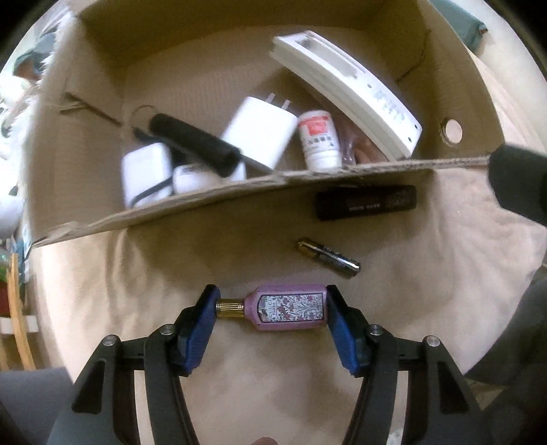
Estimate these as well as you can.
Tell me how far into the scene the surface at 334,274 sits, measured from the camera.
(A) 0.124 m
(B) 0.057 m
A

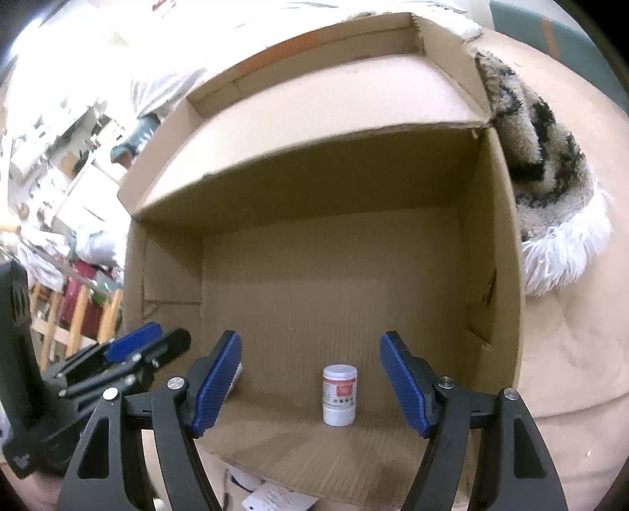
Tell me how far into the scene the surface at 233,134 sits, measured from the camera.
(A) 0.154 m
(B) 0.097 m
A

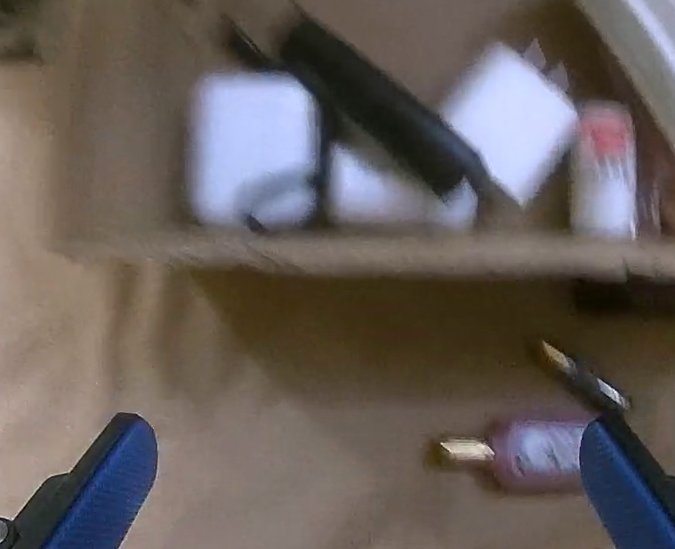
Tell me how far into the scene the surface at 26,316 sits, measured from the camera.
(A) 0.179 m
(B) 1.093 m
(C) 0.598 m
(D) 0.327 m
A

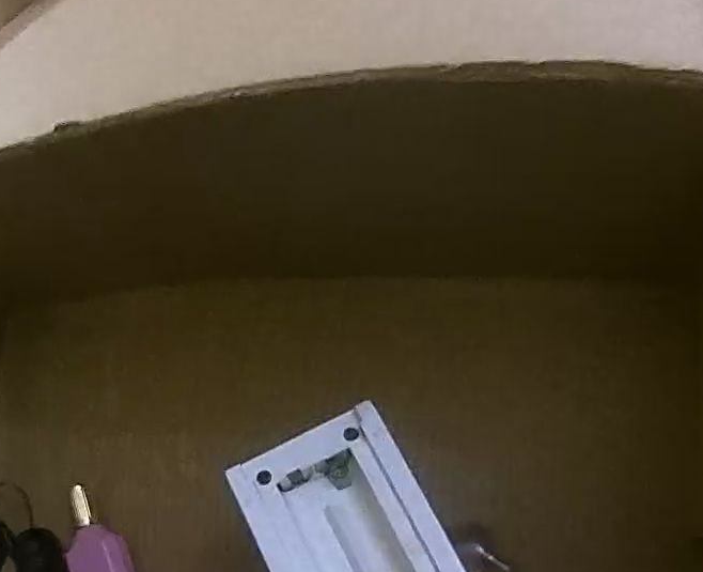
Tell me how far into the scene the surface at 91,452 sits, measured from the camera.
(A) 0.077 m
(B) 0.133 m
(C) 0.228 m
C

